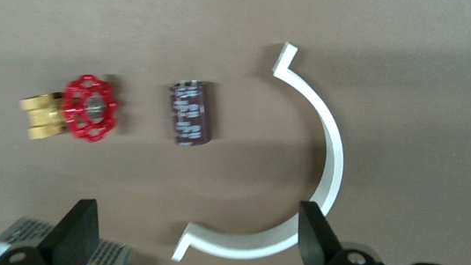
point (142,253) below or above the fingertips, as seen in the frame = below
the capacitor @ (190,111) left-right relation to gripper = left
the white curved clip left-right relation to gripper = right
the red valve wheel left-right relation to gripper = left
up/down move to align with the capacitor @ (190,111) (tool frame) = 0.038m up
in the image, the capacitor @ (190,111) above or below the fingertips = above
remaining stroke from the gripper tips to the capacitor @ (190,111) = 0.098m
